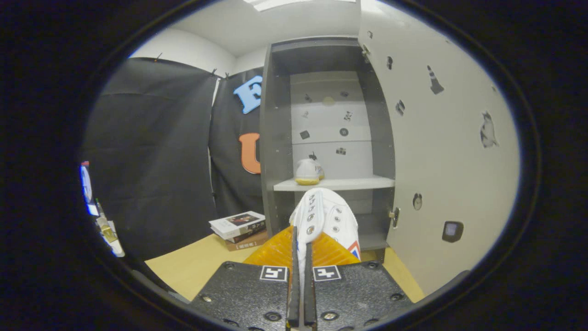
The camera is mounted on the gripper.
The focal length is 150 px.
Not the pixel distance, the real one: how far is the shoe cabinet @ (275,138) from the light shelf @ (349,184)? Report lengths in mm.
Approximately 269 mm.
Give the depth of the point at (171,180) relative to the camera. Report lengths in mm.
It's roughly 678 mm from the lens.
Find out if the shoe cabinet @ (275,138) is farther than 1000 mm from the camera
No
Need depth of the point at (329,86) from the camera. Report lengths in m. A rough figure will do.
0.61 m, roughly.
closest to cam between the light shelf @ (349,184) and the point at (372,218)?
Should be the light shelf @ (349,184).
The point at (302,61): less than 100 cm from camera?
Yes
